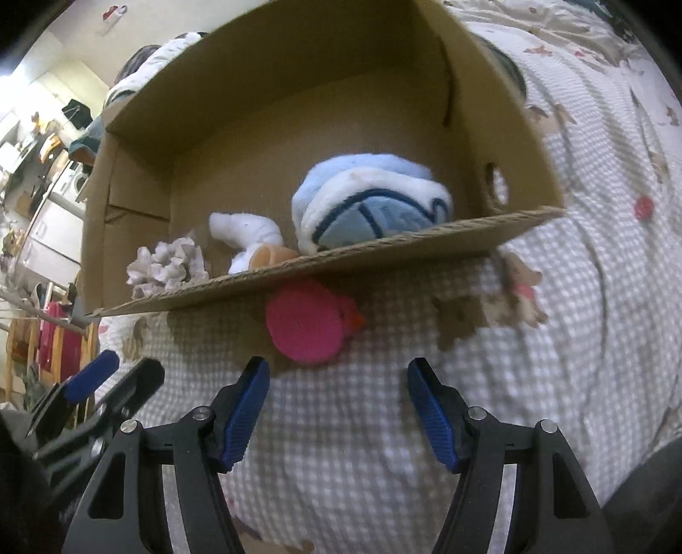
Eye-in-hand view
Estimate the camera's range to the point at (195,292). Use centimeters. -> It's 9.8 cm away.
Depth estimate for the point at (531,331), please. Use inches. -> About 3.9 in from the camera.
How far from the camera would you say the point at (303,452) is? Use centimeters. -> I'd say 11.7 cm.
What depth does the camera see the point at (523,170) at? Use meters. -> Close to 0.070 m.
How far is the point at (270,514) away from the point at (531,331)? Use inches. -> I'd say 6.6 in.
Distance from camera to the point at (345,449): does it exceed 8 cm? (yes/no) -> yes
